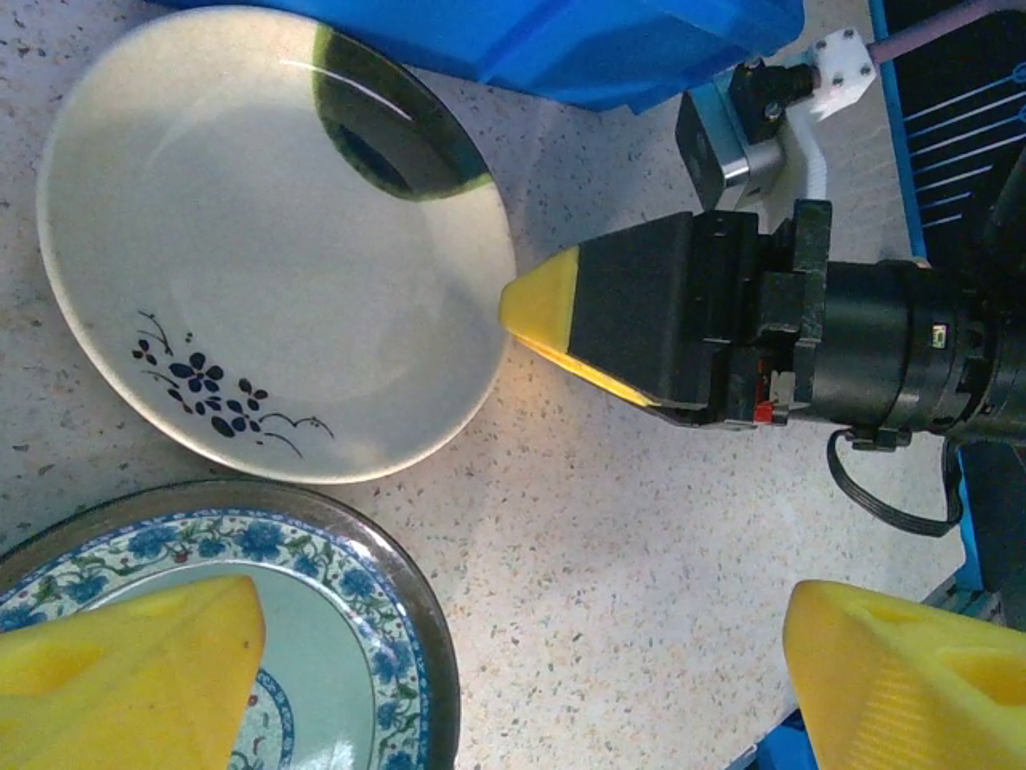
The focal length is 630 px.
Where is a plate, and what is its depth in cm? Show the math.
Position in the image: (276, 241)
Endpoints: (52, 134), (501, 358)
Apparent size = sqrt((501 - 52)**2 + (358 - 134)**2) = 502 px
Actual size ~ 15.1 cm
Depth = focal length * actual size / apparent size = 630 * 15.1 / 502 = 19.0 cm
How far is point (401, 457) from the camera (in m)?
0.213
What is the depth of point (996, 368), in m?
0.186
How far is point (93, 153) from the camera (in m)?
0.173
